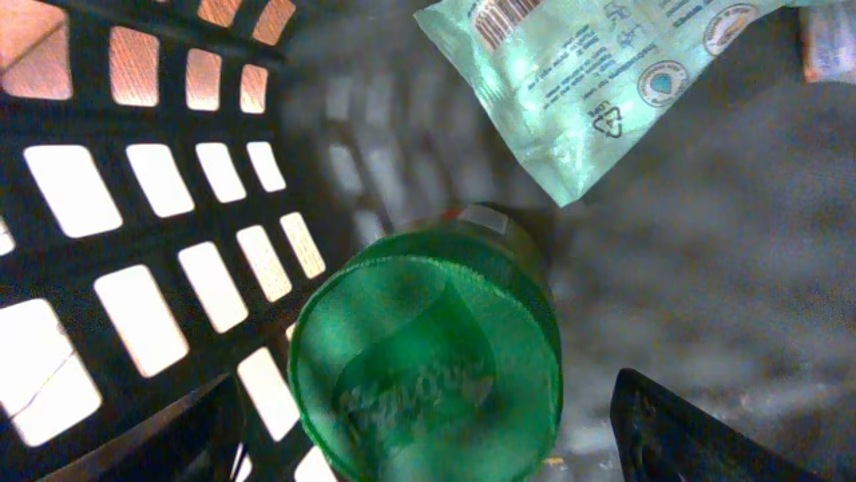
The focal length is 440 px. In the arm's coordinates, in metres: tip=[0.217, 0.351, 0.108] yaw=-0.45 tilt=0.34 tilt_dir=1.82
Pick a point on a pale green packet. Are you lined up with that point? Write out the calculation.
Pale green packet: at (578, 67)
Going straight down, the gripper lands at: (433, 378)
Error right in the image ≈ 0.031 m
Error up in the image ≈ 0.077 m
Image right, in the arm's axes = (cos(yaw), sin(yaw)) = (cos(-0.45), sin(-0.45)) = (0.900, -0.435)
Image up, in the arm's axes = (-sin(yaw), cos(yaw)) = (0.435, 0.900)
Move = error right × image right + error up × image up = 0.031 × (0.900, -0.435) + 0.077 × (0.435, 0.900) = (0.061, 0.056) m
Goal = tip + move = (0.217, 0.351) + (0.061, 0.056) = (0.278, 0.407) m
Length of the move = √(0.061² + 0.056²) = 0.083 m
Lined up (within 0.02 m)? 0.083 ≥ 0.02, so no
